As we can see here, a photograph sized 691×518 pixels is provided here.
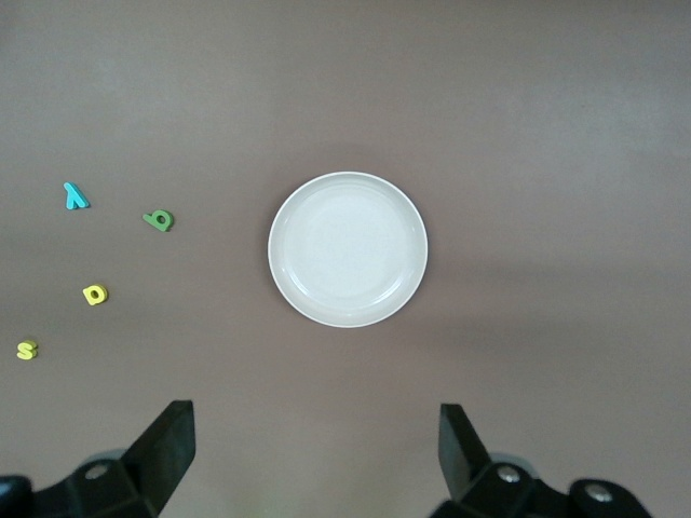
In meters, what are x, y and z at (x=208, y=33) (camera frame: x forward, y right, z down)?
(0.487, -0.164, -0.267)

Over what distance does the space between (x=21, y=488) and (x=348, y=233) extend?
1.406ft

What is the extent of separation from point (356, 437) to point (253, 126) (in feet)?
1.47

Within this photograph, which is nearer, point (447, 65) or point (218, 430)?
point (447, 65)

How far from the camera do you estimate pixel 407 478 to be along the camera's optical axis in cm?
61.8

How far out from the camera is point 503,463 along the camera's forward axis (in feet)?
0.36

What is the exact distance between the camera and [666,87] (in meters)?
0.51

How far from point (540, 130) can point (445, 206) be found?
0.15m

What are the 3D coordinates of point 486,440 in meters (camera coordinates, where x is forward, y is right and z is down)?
(0.604, 0.201, 0.262)

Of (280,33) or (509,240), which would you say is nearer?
(280,33)

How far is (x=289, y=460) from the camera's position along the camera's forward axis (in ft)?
2.00

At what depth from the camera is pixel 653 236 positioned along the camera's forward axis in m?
0.54

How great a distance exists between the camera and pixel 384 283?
548 millimetres

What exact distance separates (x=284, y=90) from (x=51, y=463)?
2.056 ft

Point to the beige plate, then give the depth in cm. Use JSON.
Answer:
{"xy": [348, 250], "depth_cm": 53.9}

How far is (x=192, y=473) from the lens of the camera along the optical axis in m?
0.61

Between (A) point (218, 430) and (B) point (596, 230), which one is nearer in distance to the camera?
(B) point (596, 230)

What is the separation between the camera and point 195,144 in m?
0.51
